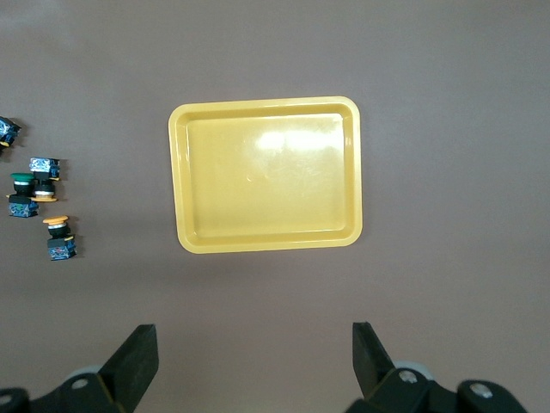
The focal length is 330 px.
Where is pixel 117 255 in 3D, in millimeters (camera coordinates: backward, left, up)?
(-631, 304, -90)

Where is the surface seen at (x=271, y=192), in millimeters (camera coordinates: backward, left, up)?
(-616, 9, 29)

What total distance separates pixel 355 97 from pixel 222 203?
30.8 cm

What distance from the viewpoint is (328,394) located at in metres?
0.660

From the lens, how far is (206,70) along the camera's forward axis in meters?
0.590

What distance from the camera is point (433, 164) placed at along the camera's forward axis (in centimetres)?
60.7

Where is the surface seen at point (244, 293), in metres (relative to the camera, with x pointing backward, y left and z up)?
(-0.637, 0.062, -0.164)

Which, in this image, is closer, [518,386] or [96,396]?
[96,396]

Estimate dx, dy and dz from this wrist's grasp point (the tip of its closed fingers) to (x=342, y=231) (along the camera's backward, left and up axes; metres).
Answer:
(-0.454, -0.132, 0.015)

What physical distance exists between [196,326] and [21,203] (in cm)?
38.8

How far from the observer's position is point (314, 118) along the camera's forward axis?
1.968 ft

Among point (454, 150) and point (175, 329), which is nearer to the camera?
point (454, 150)

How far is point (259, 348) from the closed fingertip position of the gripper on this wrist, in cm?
53.2

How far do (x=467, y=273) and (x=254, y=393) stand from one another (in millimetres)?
477

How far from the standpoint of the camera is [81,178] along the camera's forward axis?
0.615 meters

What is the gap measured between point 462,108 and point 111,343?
2.625 feet

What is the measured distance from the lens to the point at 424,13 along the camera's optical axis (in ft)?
1.894

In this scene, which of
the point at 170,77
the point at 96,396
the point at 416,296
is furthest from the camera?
the point at 416,296

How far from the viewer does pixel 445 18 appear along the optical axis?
578 millimetres

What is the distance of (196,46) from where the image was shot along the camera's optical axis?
1.920ft

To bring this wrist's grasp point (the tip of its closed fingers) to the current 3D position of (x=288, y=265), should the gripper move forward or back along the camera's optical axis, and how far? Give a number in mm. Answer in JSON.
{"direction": "forward", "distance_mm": 466}

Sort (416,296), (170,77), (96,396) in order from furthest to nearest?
(416,296) > (170,77) > (96,396)

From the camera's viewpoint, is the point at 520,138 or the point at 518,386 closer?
the point at 520,138

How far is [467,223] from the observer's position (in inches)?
24.38

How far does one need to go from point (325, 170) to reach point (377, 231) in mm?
150

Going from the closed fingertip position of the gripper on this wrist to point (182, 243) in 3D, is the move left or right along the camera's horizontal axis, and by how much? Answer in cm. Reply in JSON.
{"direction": "left", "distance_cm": 15.9}

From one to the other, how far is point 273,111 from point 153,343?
50.2cm
